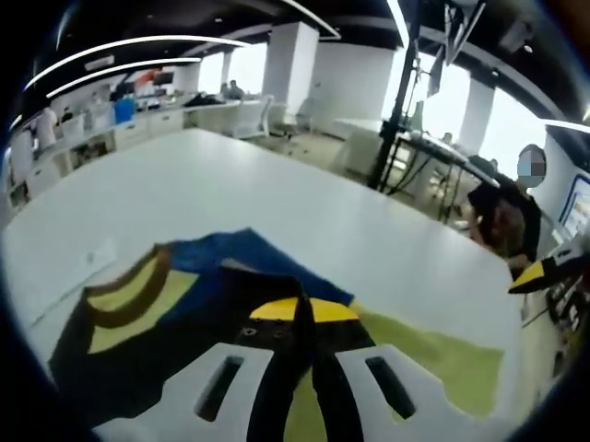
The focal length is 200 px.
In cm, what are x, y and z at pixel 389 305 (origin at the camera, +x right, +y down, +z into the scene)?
(9.0, 9.1, 17.2)

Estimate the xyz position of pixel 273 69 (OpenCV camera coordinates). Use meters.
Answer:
(-0.605, -3.089, 3.215)

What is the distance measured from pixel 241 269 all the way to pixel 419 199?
2.610 metres

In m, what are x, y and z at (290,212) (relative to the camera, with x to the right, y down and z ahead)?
(-0.016, -0.007, 0.284)

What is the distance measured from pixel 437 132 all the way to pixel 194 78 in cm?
658.3

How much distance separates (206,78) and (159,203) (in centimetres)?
662.5

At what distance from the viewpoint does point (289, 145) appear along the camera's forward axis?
3.295 m

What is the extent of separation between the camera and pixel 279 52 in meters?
2.937

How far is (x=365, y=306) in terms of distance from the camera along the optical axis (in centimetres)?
17.1

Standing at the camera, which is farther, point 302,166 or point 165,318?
point 302,166

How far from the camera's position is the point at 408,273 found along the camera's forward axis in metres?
0.212

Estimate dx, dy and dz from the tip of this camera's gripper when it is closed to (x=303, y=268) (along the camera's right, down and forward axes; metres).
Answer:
(0.004, 0.001, 0.069)

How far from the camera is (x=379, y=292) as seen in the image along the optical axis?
18.6 cm

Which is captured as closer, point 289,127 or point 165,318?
point 165,318

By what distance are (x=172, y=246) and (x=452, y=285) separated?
1.166 ft

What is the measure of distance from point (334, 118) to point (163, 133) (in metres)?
3.632

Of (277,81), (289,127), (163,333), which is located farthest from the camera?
(277,81)

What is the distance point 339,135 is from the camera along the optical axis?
422.6 centimetres

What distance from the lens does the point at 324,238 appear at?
0.246m

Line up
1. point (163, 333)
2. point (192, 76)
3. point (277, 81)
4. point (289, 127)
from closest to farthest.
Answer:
point (163, 333), point (289, 127), point (277, 81), point (192, 76)

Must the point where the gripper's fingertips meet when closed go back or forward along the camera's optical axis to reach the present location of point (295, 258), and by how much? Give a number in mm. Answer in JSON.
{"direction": "forward", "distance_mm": 87}

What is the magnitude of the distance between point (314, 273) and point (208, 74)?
6.788 metres

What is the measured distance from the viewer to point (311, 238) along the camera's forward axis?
24.2 cm

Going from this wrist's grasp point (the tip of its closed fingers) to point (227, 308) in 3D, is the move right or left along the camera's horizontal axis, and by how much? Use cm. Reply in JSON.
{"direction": "left", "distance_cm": 6.1}

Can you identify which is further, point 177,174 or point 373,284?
point 177,174

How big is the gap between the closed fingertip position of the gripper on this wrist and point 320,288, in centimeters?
5.4

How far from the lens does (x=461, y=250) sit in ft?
0.874
